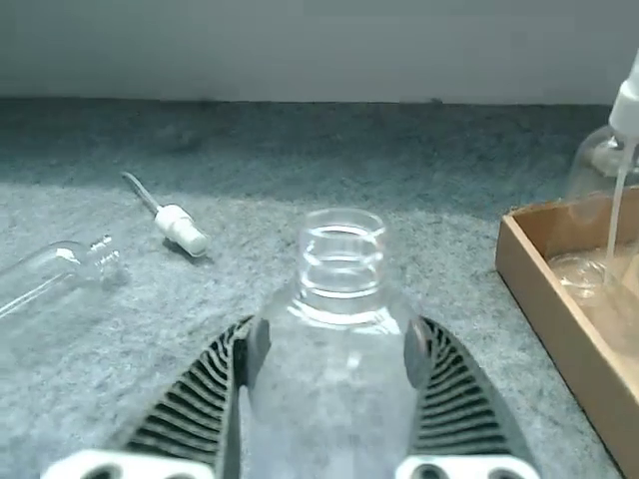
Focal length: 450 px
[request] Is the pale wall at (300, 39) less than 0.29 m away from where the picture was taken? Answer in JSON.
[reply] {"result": false}
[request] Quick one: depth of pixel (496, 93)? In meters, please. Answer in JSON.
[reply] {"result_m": 0.436}
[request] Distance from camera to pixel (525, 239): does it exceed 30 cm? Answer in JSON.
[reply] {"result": false}
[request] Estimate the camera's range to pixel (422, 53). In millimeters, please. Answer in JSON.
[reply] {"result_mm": 425}
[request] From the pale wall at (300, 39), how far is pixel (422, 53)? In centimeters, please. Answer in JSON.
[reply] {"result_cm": 12.0}
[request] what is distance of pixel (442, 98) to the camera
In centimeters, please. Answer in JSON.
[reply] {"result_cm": 45.0}
